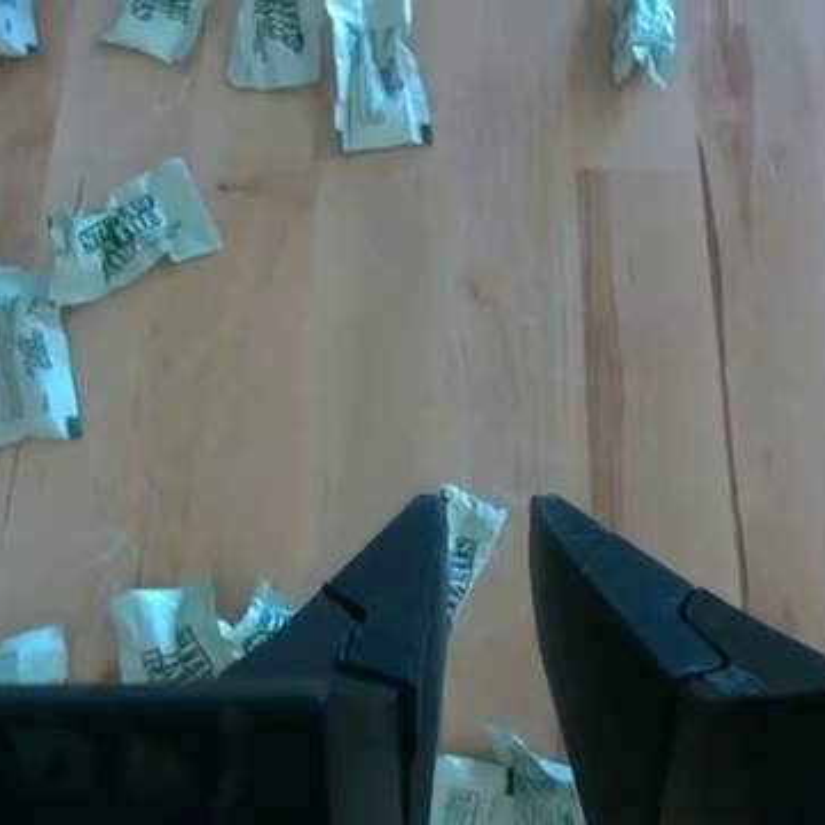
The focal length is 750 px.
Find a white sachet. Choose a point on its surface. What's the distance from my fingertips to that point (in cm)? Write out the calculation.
Where the fingertips would meet: pixel (503, 536), depth ≈ 10.9 cm
White sachet: pixel (17, 347), depth ≈ 22.1 cm
Ahead = object depth - fingertip depth = 22.1 - 10.9 = 11.2 cm
Right of the fingertips ≈ -13.4 cm
Down from the fingertips ≈ -3.7 cm
Straight-line distance = sqrt(ahead^2 + right^2 + down^2) = sqrt(11.2^2 + (-13.4)^2 + (-3.7)^2) = 17.9 cm
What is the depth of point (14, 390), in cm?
22.0
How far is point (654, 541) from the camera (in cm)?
22.2
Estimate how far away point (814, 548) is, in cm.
22.4
